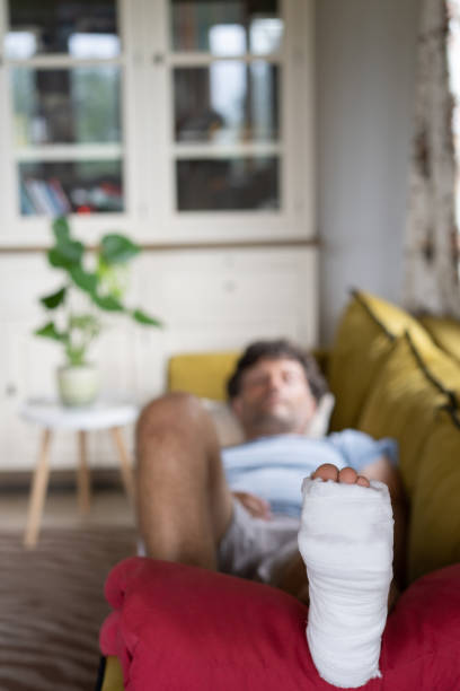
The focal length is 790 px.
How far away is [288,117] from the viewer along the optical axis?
10.2 feet

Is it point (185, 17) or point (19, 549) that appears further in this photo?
point (185, 17)

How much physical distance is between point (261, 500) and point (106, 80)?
213 cm

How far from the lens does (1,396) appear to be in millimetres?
3121

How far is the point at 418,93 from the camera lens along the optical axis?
92.2 inches

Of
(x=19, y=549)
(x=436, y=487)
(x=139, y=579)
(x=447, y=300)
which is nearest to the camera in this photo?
(x=139, y=579)

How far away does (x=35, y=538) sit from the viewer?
8.56 ft

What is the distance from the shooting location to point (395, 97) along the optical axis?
2766 millimetres

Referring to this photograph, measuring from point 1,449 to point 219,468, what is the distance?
2017 mm

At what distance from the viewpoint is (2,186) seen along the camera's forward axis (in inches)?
122

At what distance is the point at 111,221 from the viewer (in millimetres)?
3152

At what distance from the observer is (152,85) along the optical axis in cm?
308

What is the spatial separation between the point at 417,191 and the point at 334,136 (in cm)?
111

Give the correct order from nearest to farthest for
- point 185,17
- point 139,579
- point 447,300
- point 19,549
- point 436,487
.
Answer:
point 139,579 < point 436,487 < point 447,300 < point 19,549 < point 185,17

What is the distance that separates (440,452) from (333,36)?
103 inches

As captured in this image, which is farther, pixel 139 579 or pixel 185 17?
pixel 185 17

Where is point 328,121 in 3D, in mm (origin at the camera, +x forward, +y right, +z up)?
(3471, 432, 981)

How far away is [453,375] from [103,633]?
2.96 feet

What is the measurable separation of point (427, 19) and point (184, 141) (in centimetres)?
121

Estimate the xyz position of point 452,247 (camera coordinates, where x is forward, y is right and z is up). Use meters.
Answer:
(2.04, 0.57, 0.25)

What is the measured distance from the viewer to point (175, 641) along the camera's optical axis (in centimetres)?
79

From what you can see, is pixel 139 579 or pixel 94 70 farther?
pixel 94 70

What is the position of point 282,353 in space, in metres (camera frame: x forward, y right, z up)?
(2.13, 0.14, -0.02)
